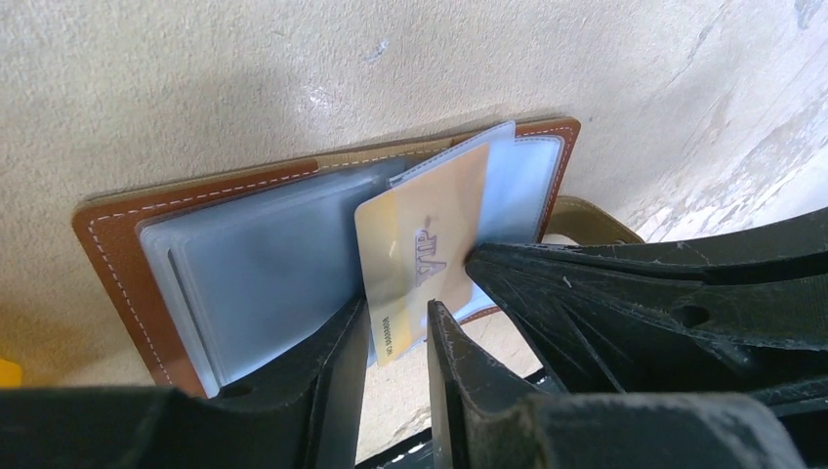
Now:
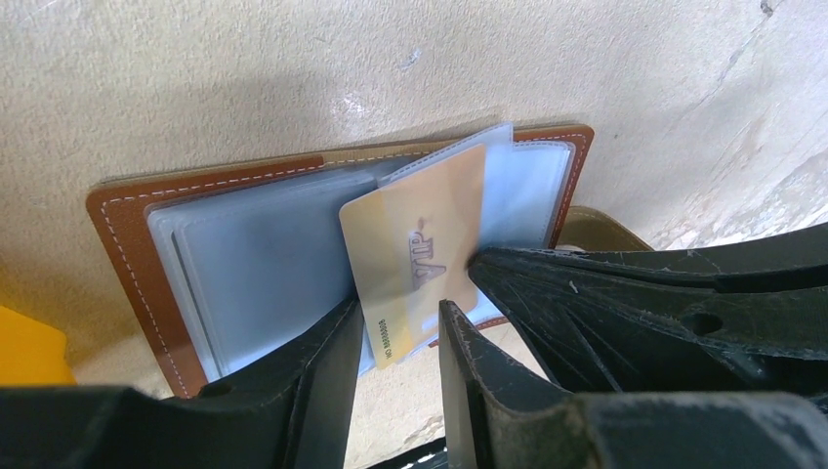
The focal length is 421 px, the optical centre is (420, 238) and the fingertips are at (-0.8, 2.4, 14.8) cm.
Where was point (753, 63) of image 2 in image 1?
[721, 39]
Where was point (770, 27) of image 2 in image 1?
[737, 2]
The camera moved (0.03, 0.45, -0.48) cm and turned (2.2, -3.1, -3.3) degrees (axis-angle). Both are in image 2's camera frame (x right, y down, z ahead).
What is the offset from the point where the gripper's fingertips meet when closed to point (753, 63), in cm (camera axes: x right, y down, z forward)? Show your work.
Same point in image 1: (721, 39)
Lens distortion: small
Corrected for the turn = (721, 39) rotated by (-2.2, 3.1, 3.3) degrees = (762, 69)
Shift in x = 762 - 753 = 9 px, too small to triangulate
Depth by eye: about 18.5 cm
Right of the camera: about 14.8 cm
Down from the camera: about -7.8 cm
Offset = (right, down, depth) - fingertips = (14.8, -7.8, 18.5) - (-0.8, 2.4, 14.8) = (15.6, -10.2, 3.7) cm
Between the fingers? no
